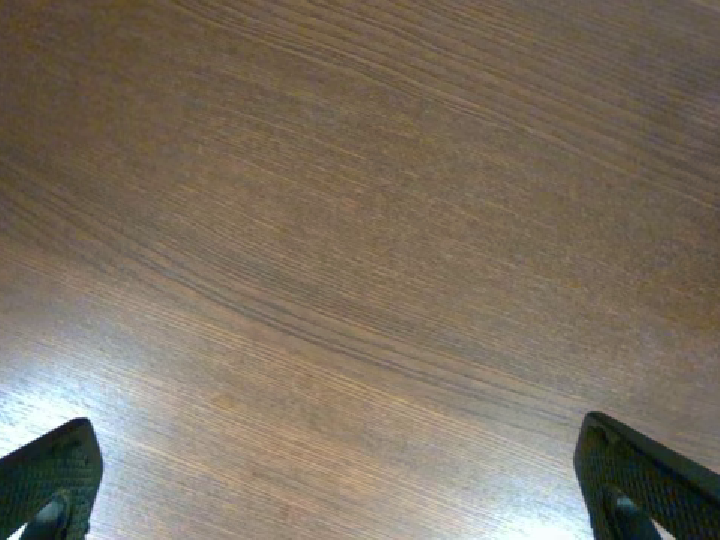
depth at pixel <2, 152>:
12 in.
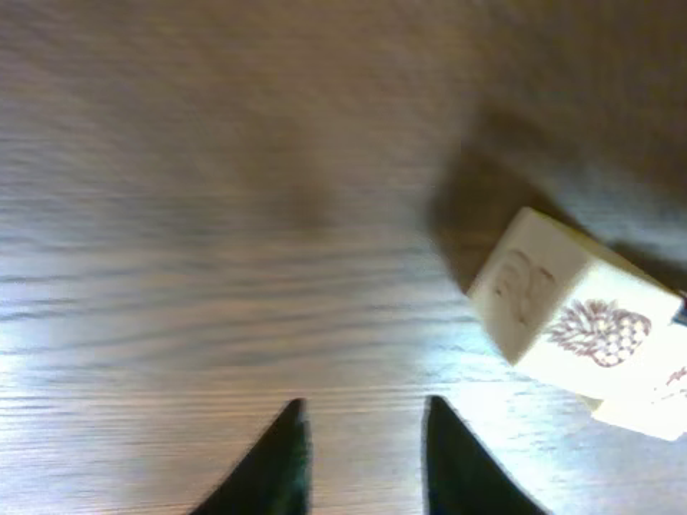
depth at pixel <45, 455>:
5 in.
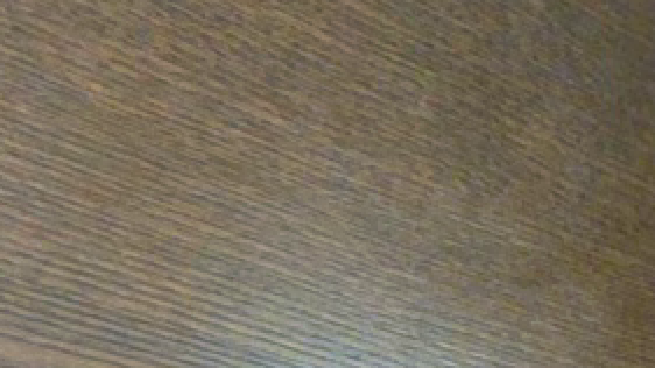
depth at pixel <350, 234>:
7 in.
